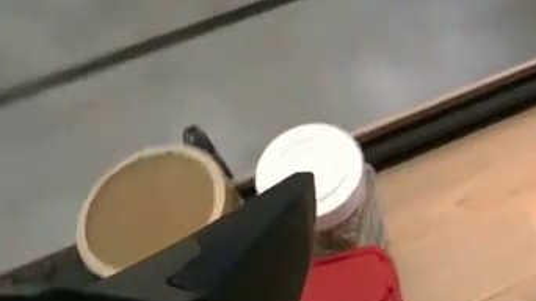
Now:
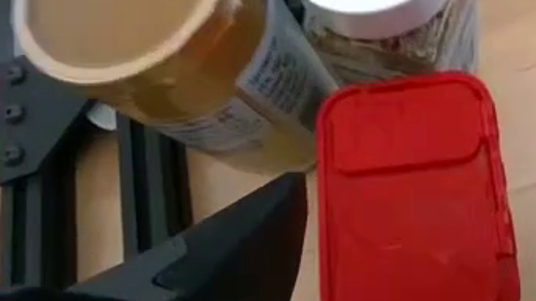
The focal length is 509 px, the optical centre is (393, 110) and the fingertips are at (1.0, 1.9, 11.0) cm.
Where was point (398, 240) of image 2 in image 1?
out of view
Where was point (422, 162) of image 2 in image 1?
out of view
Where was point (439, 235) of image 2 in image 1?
out of view
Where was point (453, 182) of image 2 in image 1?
out of view
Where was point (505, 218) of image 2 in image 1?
out of view
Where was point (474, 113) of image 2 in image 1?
[381, 271]
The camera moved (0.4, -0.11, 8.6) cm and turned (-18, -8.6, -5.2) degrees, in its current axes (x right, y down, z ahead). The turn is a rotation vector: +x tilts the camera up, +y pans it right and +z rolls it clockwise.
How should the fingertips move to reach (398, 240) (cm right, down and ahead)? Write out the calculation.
Match in image 1: out of view, so can't triangulate
Depth by eye ≈ 12.3 cm
Right of the camera = (x − centre x) × depth / focal length = (398 − 393) × 12.3 / 509 = 0.1 cm
Down from the camera = (y − centre y) × depth / focal length = (240 − 110) × 12.3 / 509 = 3.1 cm
Offset = (right, down, depth) − fingertips = (0.1, 3.1, 12.3) − (1.0, 1.9, 11.0) = (-0.9, 1.2, 1.3) cm
If I closed now, would that point be between the fingertips? maybe
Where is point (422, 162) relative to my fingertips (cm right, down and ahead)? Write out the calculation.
Match in image 1: out of view, so can't triangulate
Depth by eye ≈ 12.7 cm
Right of the camera = (x − centre x) × depth / focal length = (422 − 393) × 12.7 / 509 = 0.7 cm
Down from the camera = (y − centre y) × depth / focal length = (162 − 110) × 12.7 / 509 = 1.3 cm
Offset = (right, down, depth) − fingertips = (0.7, 1.3, 12.7) − (1.0, 1.9, 11.0) = (-0.3, -0.6, 1.7) cm
If I closed now, would that point be between the fingertips? no
